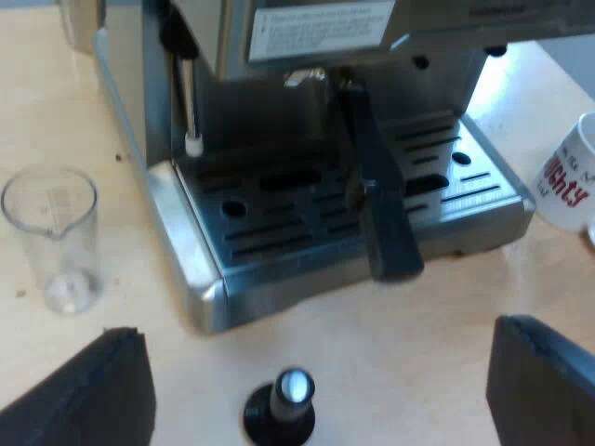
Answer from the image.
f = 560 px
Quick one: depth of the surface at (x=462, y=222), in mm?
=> 469 millimeters.
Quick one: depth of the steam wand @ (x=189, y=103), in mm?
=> 386 millimeters.
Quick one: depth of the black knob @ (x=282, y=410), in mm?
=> 344 millimeters.
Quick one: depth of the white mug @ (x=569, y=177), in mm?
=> 527 millimeters.
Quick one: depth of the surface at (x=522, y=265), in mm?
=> 527 millimeters.
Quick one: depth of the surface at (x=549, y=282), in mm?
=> 522 millimeters.
